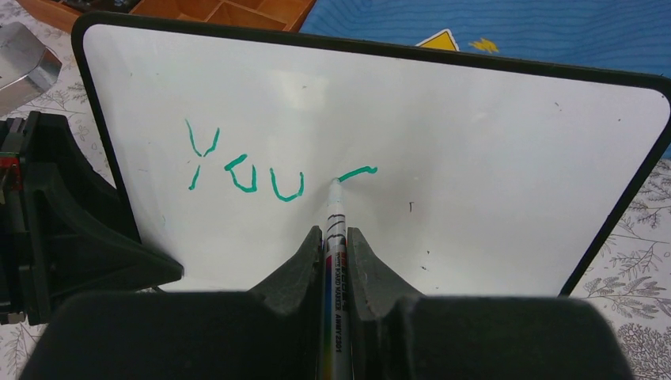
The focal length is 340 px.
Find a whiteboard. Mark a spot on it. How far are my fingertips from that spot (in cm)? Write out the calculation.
Where the fingertips would meet: at (337, 236), depth: about 14.9 cm
Whiteboard: at (511, 150), depth: about 16.8 cm
Ahead = object depth - fingertip depth = 16.8 - 14.9 = 1.9 cm
Right of the fingertips: about 8.6 cm
Down from the fingertips: about -3.9 cm
Distance = sqrt(ahead^2 + right^2 + down^2) = sqrt(1.9^2 + 8.6^2 + (-3.9)^2) = 9.6 cm
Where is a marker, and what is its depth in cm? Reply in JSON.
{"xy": [336, 351], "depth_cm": 8.8}
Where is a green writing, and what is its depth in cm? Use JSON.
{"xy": [290, 198], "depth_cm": 20.6}
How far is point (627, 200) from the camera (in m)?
0.172
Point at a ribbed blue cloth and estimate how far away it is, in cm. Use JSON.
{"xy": [597, 33], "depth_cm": 38.4}
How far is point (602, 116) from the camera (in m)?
0.153
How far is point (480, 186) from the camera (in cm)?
18.0
